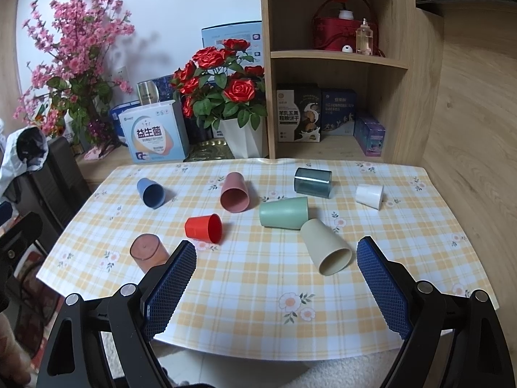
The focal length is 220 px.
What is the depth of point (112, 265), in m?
0.395
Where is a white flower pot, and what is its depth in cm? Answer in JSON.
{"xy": [246, 142], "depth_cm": 69.1}
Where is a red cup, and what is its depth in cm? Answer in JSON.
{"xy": [206, 229], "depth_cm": 42.3}
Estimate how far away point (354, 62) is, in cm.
79.2
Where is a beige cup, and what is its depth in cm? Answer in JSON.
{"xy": [323, 251], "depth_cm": 36.2}
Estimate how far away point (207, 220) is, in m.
0.431
